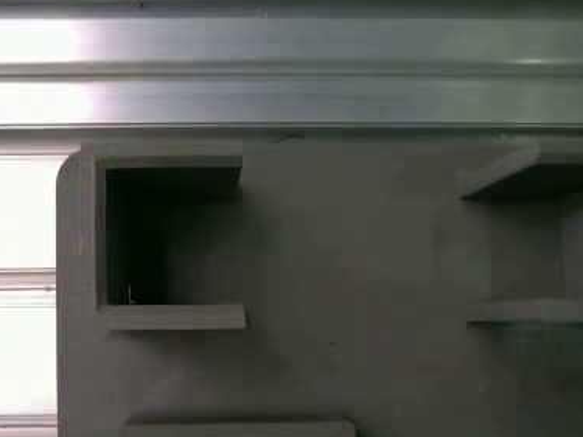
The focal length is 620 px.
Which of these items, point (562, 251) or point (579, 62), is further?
point (579, 62)

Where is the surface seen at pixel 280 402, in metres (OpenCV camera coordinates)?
(-0.003, 0.048, 0.158)

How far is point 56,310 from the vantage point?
155 mm

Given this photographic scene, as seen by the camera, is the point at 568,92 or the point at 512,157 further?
the point at 568,92

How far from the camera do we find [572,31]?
19.2 cm

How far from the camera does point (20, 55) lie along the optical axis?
0.17 metres

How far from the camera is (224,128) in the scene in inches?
6.87

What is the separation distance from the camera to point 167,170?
0.13 m

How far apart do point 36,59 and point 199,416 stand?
108mm

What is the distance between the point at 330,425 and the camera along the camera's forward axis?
0.15 m

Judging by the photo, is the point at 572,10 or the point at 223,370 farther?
the point at 572,10

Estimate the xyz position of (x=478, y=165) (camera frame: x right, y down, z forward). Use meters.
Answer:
(0.050, -0.014, 0.176)

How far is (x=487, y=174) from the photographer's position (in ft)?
0.52

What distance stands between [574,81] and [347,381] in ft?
0.35

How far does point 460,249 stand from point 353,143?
0.04 m

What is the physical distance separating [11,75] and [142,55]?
3.7 centimetres

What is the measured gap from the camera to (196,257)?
0.529 feet

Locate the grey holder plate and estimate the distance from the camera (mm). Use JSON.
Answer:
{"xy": [420, 375], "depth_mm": 164}
